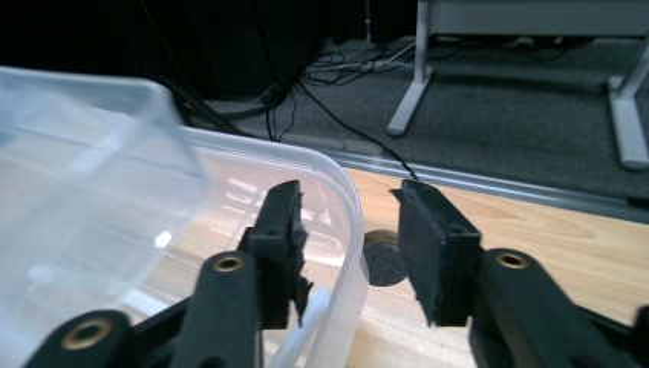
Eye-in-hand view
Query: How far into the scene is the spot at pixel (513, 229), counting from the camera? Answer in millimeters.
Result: 255 mm.
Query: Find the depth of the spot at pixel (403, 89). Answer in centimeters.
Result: 154.2 cm.
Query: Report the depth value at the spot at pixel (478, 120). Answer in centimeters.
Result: 132.6 cm.
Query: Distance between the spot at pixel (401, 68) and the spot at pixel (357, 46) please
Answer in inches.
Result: 14.0 in.
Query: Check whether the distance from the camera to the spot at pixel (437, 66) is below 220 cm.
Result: Yes.
